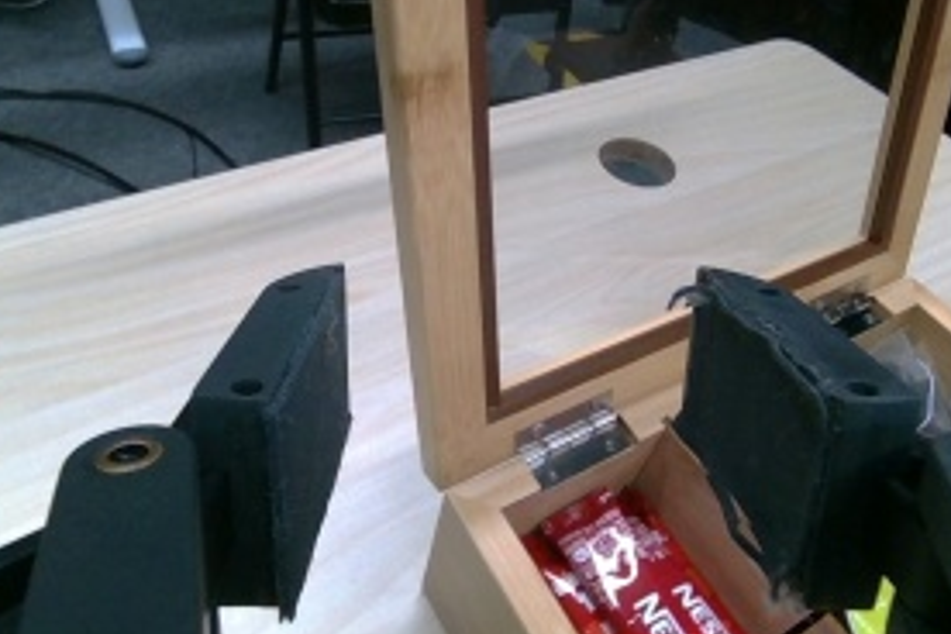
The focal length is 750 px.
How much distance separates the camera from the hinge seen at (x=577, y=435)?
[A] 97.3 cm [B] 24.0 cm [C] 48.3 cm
B

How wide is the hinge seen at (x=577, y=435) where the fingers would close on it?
1.8 cm

